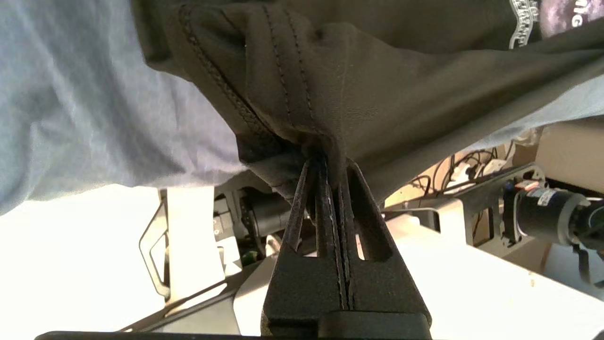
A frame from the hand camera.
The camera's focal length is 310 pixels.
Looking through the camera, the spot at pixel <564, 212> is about 0.414 m away.
